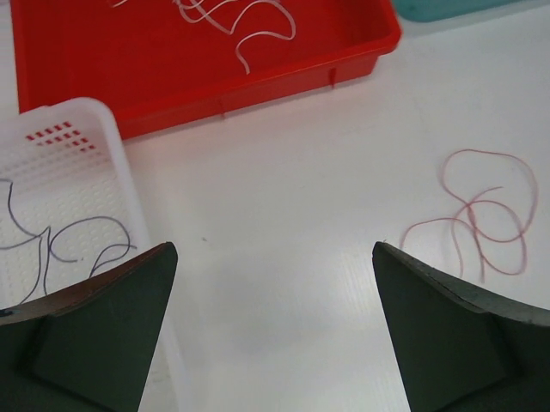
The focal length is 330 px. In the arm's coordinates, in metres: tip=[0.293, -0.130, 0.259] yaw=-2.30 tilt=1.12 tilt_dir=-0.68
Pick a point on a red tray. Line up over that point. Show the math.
Red tray: at (163, 70)
Going straight down, the gripper lands at: (284, 279)
Error right in the picture ≈ -0.164 m
Error up in the picture ≈ 0.285 m
Picture right, in the arm's axes = (cos(yaw), sin(yaw)) = (cos(-2.30), sin(-2.30)) = (-0.666, -0.746)
Picture up, in the arm's axes = (-sin(yaw), cos(yaw)) = (0.746, -0.666)
Move = error right × picture right + error up × picture up = -0.164 × (-0.666, -0.746) + 0.285 × (0.746, -0.666) = (0.322, -0.067) m
Goal = tip + move = (0.293, -0.130) + (0.322, -0.067) = (0.615, -0.197) m
Distance to move = √(0.322² + (-0.067)²) = 0.329 m
Lined up already (within 0.02 m)? 0.329 ≥ 0.02, so no
